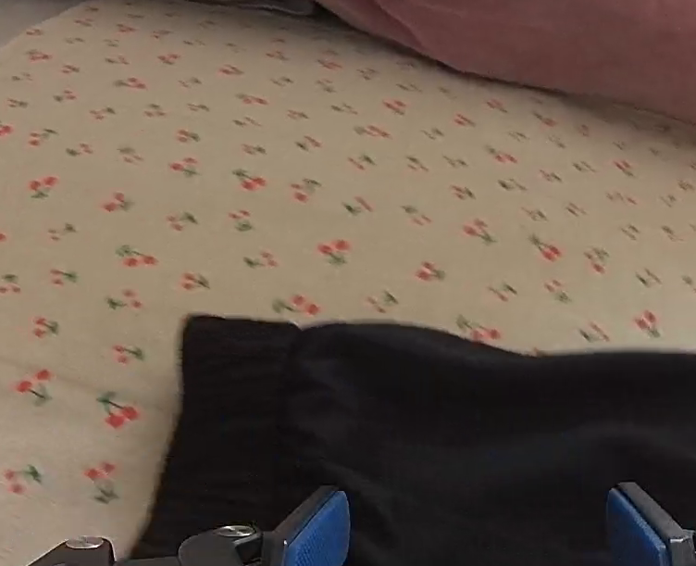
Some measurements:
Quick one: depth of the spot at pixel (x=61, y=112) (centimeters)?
The spot at pixel (x=61, y=112) sits about 36.4 centimeters away.

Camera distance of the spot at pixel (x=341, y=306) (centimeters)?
Around 28.6 centimeters.

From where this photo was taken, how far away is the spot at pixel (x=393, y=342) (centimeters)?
Looks like 23.0 centimeters.

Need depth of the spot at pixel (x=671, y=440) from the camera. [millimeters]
Estimated at 232 millimeters.

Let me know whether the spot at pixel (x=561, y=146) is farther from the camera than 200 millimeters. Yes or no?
yes

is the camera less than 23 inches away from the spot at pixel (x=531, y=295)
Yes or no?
yes

